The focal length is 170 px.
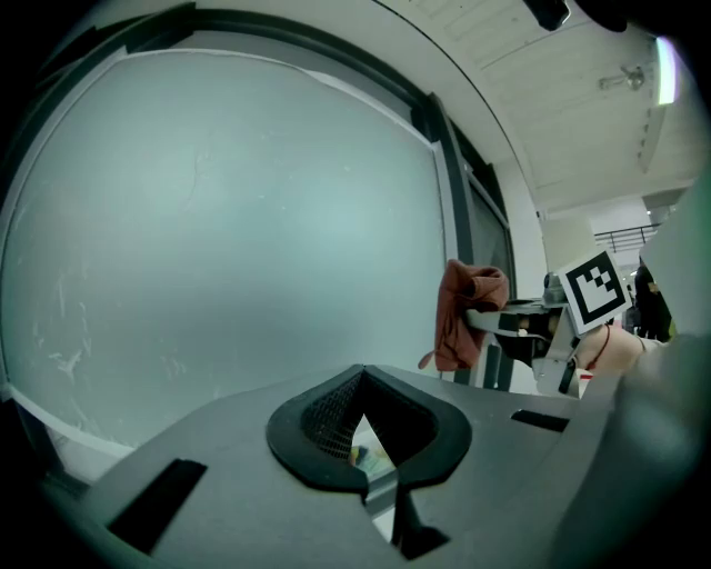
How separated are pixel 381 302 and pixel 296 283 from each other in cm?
22.5

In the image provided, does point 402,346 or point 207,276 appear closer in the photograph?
point 207,276

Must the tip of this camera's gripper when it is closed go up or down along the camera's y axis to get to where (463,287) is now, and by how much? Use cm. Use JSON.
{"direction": "up", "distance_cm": 5.0}

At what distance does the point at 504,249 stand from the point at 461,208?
86.6 centimetres

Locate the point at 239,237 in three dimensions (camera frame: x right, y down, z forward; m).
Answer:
(-0.227, -0.091, 0.277)

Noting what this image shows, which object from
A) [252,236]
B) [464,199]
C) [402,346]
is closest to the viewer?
[252,236]

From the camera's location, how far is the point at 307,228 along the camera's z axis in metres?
0.350

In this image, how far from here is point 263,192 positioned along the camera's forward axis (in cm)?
30.2

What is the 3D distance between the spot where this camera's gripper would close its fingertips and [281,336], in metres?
0.257

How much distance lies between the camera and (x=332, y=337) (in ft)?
1.190

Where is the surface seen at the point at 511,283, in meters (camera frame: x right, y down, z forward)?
(1.175, -0.004, 1.019)

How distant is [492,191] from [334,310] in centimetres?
177.1

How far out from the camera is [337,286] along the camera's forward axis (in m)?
0.378

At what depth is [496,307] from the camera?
0.515 ft

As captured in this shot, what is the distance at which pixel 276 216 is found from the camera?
12.43 inches

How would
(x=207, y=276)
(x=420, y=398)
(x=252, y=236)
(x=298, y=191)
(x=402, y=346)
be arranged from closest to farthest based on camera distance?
1. (x=420, y=398)
2. (x=207, y=276)
3. (x=252, y=236)
4. (x=298, y=191)
5. (x=402, y=346)

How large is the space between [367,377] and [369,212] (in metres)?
0.434

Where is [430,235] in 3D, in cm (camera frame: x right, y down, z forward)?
(27.5, -18.7, 59.2)

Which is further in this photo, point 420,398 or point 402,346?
point 402,346

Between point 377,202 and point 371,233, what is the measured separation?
10.7cm

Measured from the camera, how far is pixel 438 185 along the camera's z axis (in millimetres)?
670

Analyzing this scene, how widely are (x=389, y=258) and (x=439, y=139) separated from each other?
0.783m

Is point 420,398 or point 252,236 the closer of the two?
point 420,398

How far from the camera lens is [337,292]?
37.7cm

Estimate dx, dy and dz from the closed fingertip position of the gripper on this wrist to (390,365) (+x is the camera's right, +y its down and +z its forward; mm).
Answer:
(85, 176, 335)

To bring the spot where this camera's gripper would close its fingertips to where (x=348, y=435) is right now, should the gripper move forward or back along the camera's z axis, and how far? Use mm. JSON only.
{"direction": "back", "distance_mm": 25}

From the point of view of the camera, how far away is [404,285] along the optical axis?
19.49 inches
